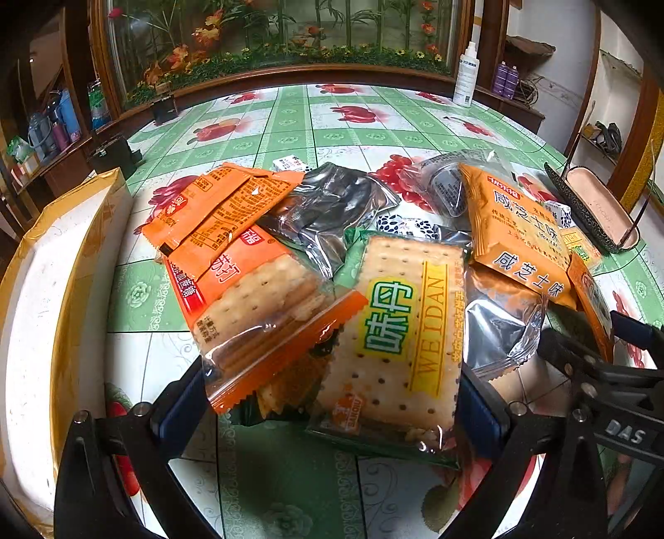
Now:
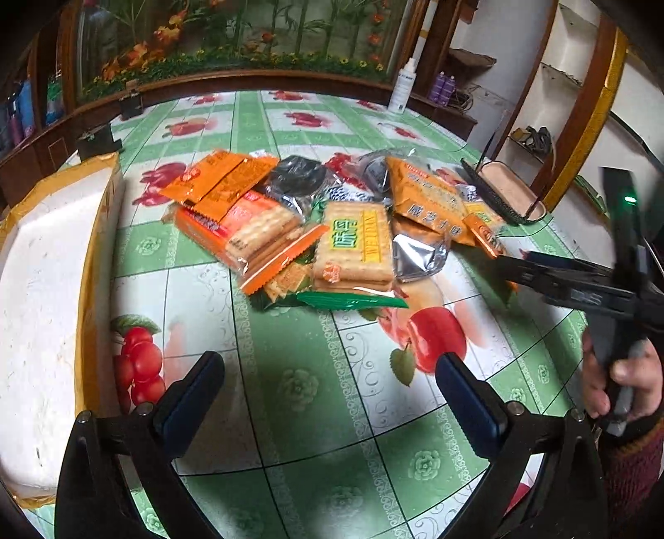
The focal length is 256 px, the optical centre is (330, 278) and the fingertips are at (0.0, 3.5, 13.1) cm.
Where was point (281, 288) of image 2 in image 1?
[276, 399]
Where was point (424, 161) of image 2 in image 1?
[508, 169]
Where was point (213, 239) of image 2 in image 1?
[184, 310]
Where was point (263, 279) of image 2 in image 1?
[243, 392]
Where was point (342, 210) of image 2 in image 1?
[392, 259]
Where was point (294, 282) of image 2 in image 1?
[297, 389]
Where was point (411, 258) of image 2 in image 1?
[489, 338]
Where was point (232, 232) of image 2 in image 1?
[207, 303]
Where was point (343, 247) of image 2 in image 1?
[380, 350]
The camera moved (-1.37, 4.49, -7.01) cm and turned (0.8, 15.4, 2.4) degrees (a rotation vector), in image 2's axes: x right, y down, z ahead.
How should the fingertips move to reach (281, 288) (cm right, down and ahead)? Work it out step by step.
Match in image 1: (276, 399)
Lens distortion: small
With the camera's turn undone = (276, 399) rotated by (-0.8, -15.4, -2.4) degrees = (203, 420)
Shift in y = 420 - 288 = 132 px
Pixels from centre = 420 - 278 = 142 px
Depth = (focal length · move down - pixels from centre · move ahead) / shift = (256 · 4.49 - 142 · (-7.01)) / 132 = (1149.44 - (-995.42)) / 132 = 2144.86 / 132 = 16.2 cm
Right of the camera = (x - centre x) · depth / focal length = (281 - 330) · 16.2 / 256 = -3.1 cm
Down from the camera = (y - centre y) · depth / focal length = (288 - 278) · 16.2 / 256 = 0.6 cm
Offset = (right, down, depth) - fingertips = (-3.1, 0.6, 16.2) - (0.0, 3.5, 13.1) = (-3.1, -2.9, 3.1) cm
Between the fingers? no
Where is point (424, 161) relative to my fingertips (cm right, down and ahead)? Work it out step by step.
Match in image 1: (508, 169)
Lens distortion: too large to triangulate
Depth ≈ 27.4 cm
Right of the camera ≈ 11.5 cm
Down from the camera ≈ -14.3 cm
Offset = (right, down, depth) - fingertips = (11.5, -14.3, 27.4) - (0.0, 3.5, 13.1) = (11.5, -17.8, 14.3) cm
Between the fingers? no
